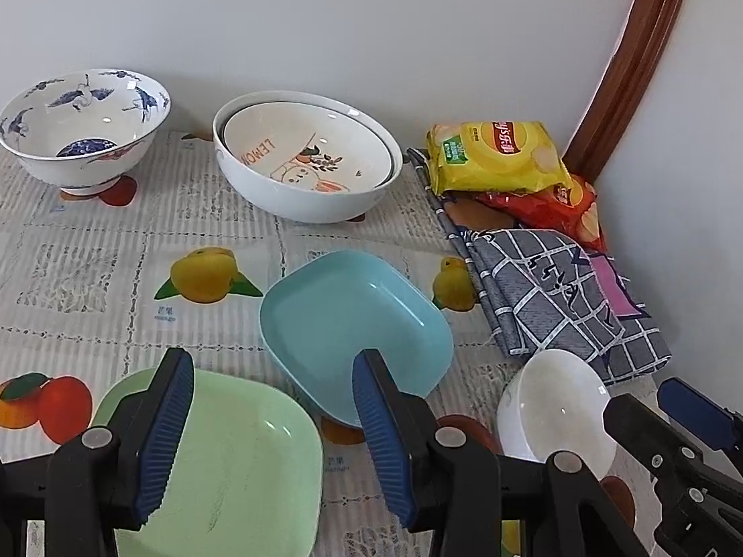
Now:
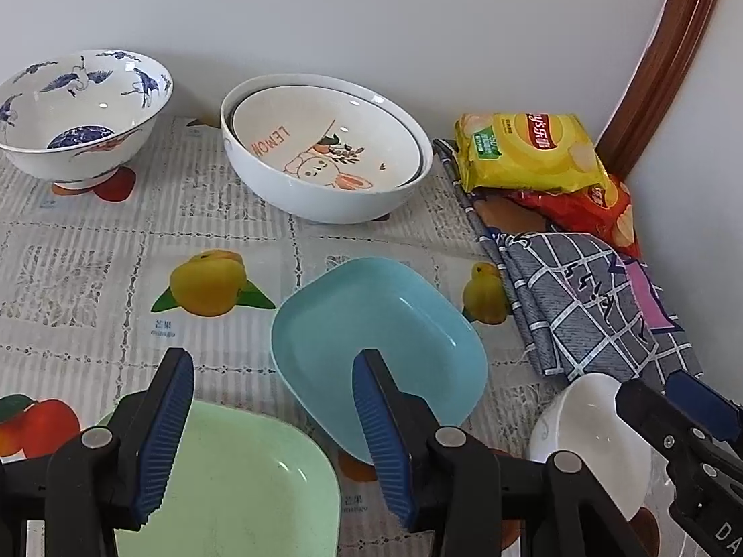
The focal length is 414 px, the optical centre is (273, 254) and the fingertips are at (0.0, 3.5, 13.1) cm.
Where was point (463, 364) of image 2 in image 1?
[431, 343]
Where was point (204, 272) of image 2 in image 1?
[201, 265]
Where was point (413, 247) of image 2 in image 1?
[386, 244]
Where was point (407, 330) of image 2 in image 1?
[382, 314]
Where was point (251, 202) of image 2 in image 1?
[240, 205]
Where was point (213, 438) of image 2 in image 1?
[210, 402]
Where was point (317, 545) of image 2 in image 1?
[303, 497]
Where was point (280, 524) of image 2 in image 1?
[270, 479]
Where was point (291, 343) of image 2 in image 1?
[277, 324]
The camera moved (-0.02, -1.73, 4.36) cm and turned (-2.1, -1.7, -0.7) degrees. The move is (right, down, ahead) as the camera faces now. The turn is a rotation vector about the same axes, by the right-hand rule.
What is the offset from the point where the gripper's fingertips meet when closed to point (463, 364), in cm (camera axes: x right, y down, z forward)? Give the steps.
Match in image 1: (431, 343)
Lens distortion: too large to triangulate
Estimated depth ≈ 27.2 cm
Right of the camera ≈ 13.9 cm
Down from the camera ≈ 8.0 cm
From the fingertips = (right, down, depth) − fingertips = (13.9, 8.0, 27.2) − (0.0, 3.5, 13.1) = (13.9, 4.5, 14.1) cm
Between the fingers? no
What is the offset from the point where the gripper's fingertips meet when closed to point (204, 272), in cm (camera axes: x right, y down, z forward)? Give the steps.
Match in image 1: (201, 265)
Lens distortion: small
With the camera's turn undone = (201, 265) rotated by (2.1, 1.7, 0.7) degrees = (214, 249)
Disparity in y = 249 − 272 = -23 px
Pixels from centre = 249 − 254 = -5 px
Depth = (focal length × move down − pixels from centre × move ahead) ÷ disparity = (414 × (-1.73) − (-5) × 4.36) ÷ (-23) = (-716.22 − (-21.8)) ÷ (-23) = -694.42 ÷ (-23) = 30.2 cm
Right of the camera = (x − centre x) × depth ÷ focal length = (204 − 273) × 30.2 ÷ 414 = -5.0 cm
Down from the camera = (y − centre y) × depth ÷ focal length = (272 − 254) × 30.2 ÷ 414 = 1.3 cm
From the fingertips = (right, down, depth) − fingertips = (-5.0, 1.3, 30.2) − (0.0, 3.5, 13.1) = (-5.0, -2.2, 17.1) cm
Between the fingers? no
